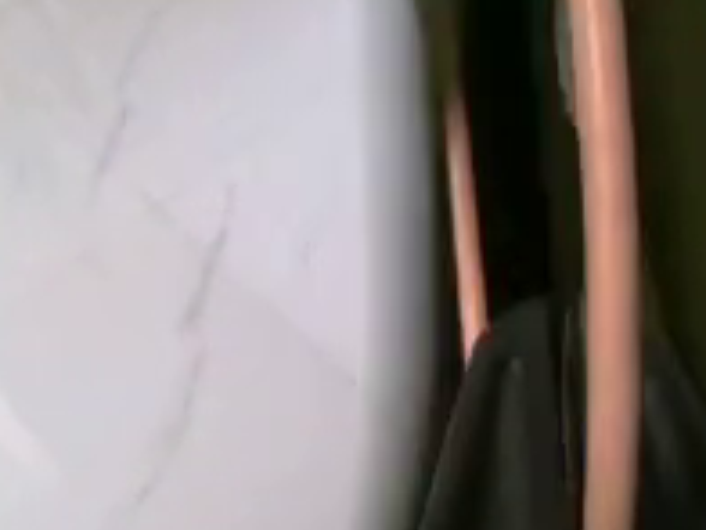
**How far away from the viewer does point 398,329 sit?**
~149 centimetres

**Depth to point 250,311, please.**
~159 centimetres

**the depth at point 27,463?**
~151 centimetres

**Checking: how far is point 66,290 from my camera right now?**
~171 centimetres

